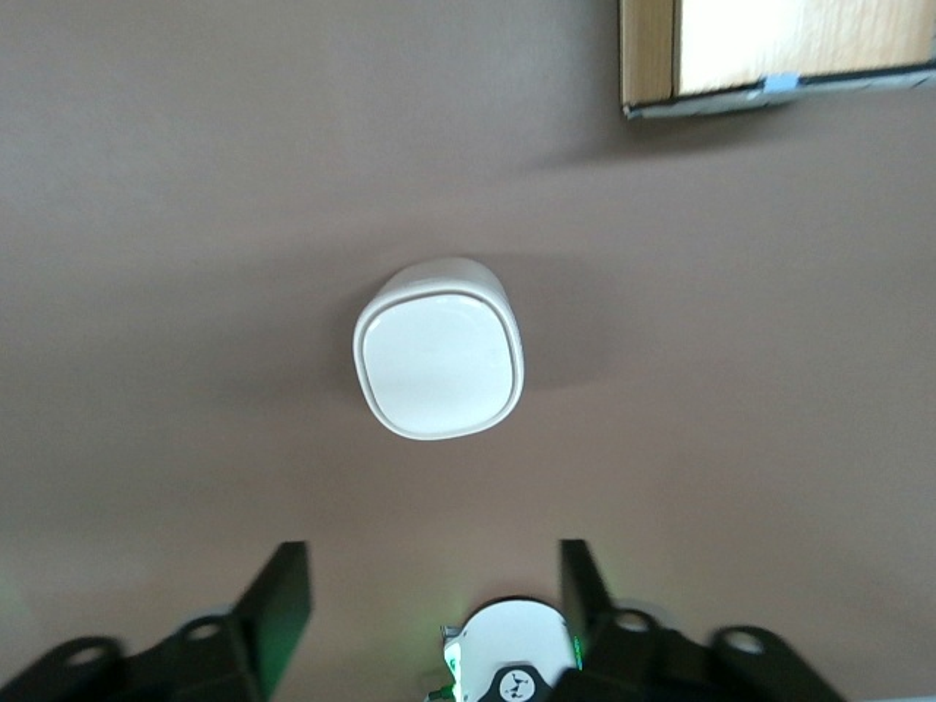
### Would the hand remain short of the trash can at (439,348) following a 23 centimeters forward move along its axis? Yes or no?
yes

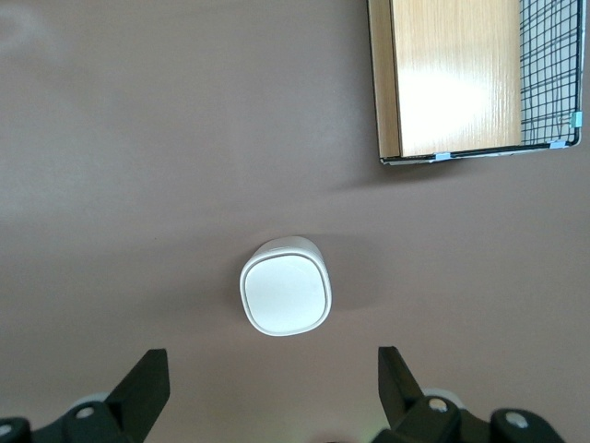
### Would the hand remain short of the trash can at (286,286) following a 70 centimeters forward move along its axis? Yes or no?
no

